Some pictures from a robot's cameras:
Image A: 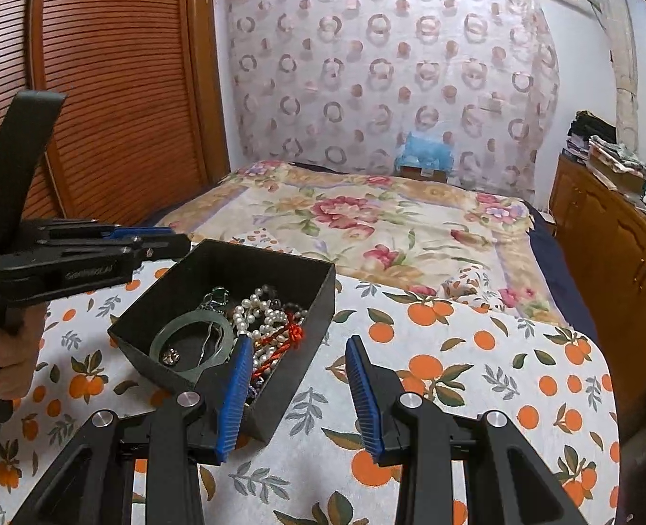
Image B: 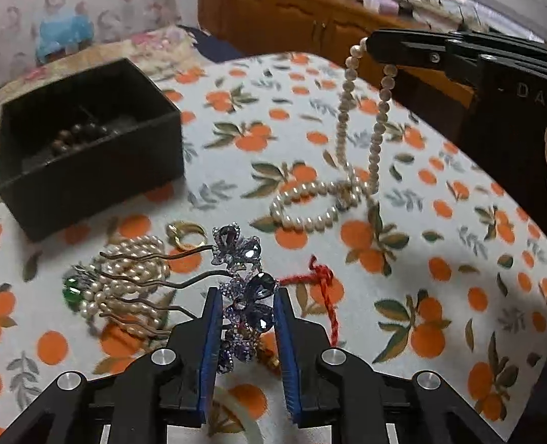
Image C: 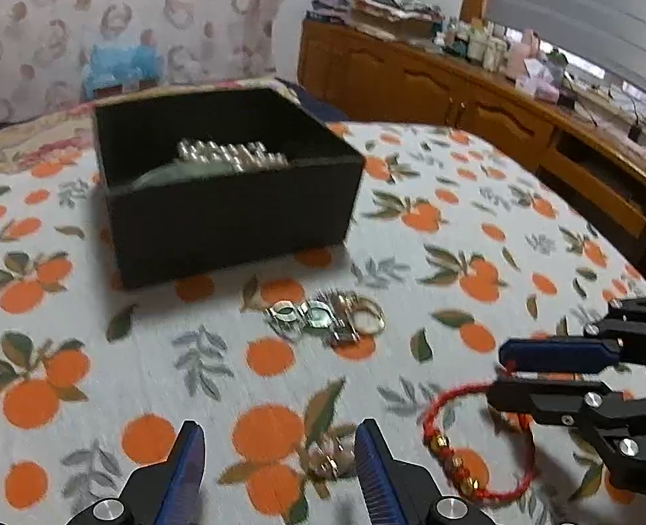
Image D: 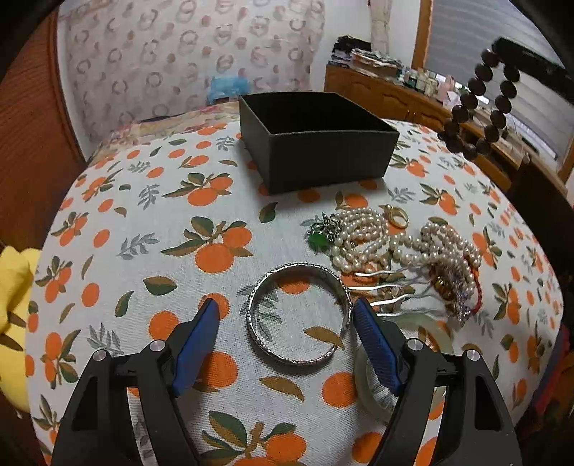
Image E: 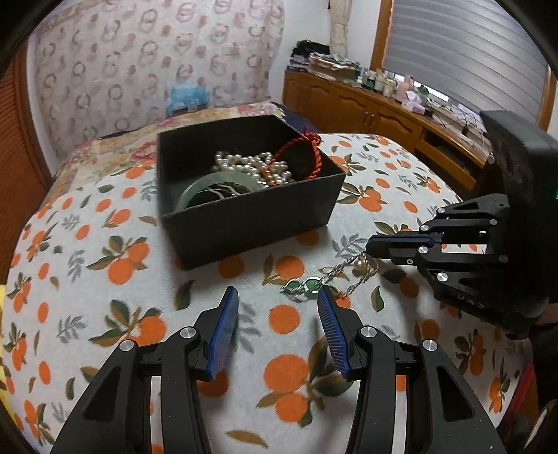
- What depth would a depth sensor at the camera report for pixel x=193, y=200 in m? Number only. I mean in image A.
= 1.08
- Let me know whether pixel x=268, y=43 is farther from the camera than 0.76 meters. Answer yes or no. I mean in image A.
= yes
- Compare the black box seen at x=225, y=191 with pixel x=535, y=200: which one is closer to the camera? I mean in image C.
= black box seen at x=225, y=191
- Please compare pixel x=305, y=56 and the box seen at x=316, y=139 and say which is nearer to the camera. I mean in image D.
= box seen at x=316, y=139
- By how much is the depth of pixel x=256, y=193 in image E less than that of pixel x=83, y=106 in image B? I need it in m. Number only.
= 0.12
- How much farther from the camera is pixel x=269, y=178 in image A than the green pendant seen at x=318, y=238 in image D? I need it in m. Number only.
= 1.15
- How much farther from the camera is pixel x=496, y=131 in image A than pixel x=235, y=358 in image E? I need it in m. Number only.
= 1.41
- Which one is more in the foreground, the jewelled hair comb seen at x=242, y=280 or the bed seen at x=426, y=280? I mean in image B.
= jewelled hair comb
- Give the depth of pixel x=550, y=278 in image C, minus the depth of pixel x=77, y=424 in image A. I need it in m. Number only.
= 0.12
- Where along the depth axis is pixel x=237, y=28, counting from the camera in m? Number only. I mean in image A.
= 1.60
